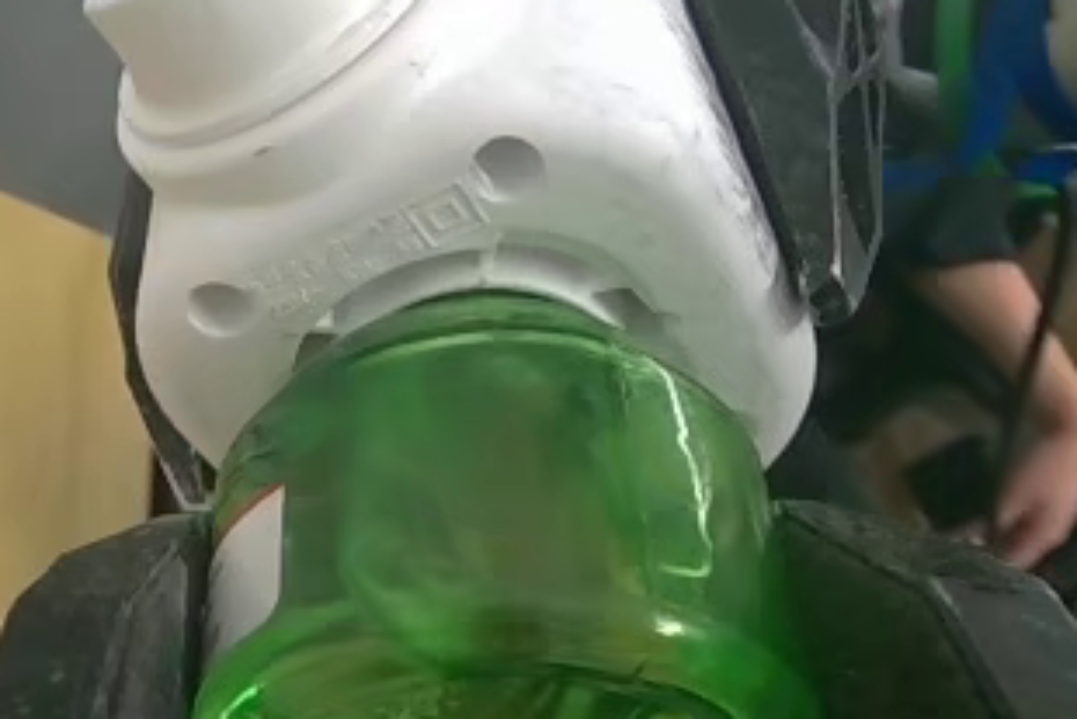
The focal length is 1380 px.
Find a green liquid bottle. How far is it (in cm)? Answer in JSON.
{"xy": [491, 651], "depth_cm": 8.0}
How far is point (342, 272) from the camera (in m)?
0.109
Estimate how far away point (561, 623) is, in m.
0.080
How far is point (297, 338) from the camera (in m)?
0.113
